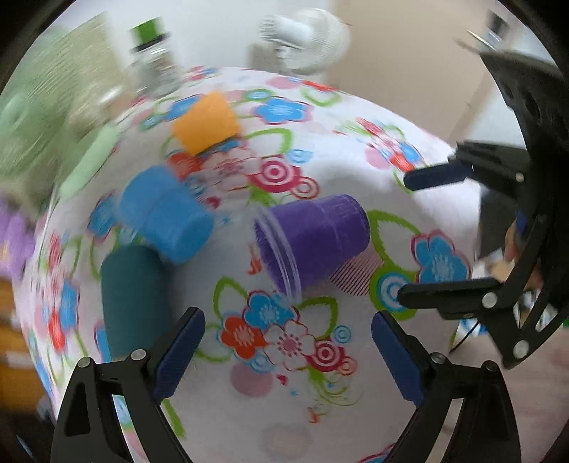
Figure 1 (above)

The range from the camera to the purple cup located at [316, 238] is 131mm.
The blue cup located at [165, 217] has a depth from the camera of 150mm.
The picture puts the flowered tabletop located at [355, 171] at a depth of 230mm.
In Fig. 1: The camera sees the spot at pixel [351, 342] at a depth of 167mm.
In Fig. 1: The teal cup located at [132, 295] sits 132mm from the camera.
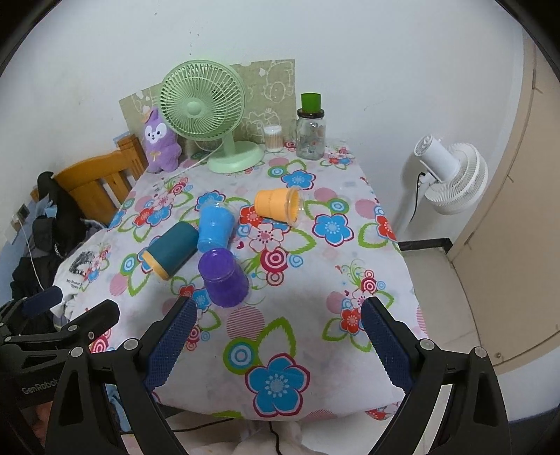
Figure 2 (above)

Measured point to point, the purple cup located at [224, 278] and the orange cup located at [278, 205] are 173mm apart.
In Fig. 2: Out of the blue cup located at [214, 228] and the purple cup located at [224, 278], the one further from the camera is the blue cup.
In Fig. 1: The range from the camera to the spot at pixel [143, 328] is 124mm.
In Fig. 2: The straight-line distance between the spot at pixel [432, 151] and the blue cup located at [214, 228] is 656mm.
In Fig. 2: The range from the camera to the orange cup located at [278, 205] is 383mm.
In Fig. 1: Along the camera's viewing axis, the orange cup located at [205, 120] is 199mm out.
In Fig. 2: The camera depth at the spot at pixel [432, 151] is 500mm.
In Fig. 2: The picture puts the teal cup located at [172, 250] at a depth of 343mm.
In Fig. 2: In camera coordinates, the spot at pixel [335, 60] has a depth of 454mm.
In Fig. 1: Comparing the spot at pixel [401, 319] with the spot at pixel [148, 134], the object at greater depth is the spot at pixel [148, 134].
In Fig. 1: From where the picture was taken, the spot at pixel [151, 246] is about 166mm away.
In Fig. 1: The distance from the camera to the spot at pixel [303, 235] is 127mm.
